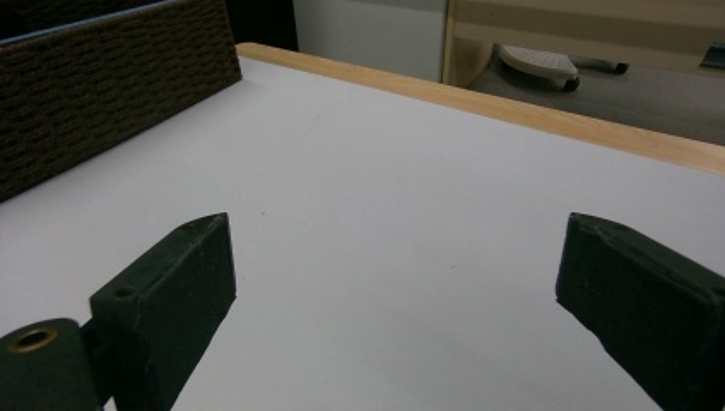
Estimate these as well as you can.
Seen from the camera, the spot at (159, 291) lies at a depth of 6 centimeters.
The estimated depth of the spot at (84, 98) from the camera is 39 centimeters.
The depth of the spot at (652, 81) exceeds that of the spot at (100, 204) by 130 centimeters.
